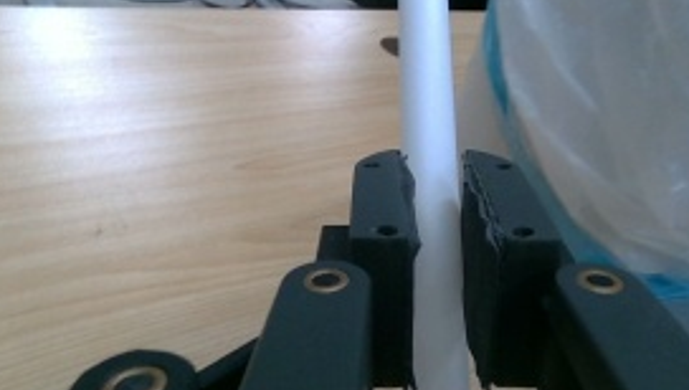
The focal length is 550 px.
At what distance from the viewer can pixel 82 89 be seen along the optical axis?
349 mm

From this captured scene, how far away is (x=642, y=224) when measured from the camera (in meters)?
0.215

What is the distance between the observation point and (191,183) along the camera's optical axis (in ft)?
1.001

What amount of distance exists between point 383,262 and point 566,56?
0.170 meters

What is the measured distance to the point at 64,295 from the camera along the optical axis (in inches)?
9.27

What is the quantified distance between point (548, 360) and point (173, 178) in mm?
259

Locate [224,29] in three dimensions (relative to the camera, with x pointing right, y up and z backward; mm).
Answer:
(-96, 135, -461)

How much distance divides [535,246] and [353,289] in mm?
27

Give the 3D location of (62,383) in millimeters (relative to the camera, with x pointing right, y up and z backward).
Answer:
(-101, -68, -207)

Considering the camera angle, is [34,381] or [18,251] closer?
[34,381]

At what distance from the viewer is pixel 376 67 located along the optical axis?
47.4 centimetres

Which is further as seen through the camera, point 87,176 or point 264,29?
point 264,29

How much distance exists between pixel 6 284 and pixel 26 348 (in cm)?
3.3

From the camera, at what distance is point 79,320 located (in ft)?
0.748

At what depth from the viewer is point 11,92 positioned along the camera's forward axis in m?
0.332

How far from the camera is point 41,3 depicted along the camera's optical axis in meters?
1.670

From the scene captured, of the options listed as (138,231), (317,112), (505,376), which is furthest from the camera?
(317,112)

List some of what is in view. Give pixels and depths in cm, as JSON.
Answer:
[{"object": "tube", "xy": [426, 158], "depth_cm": 11.1}]
